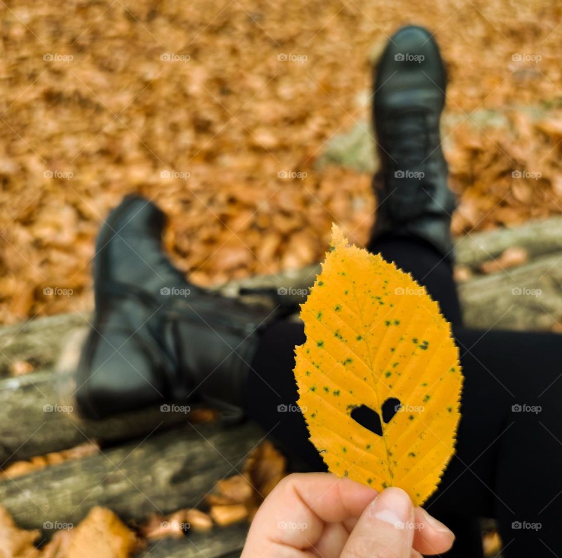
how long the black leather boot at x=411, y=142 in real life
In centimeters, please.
Around 27.0 cm
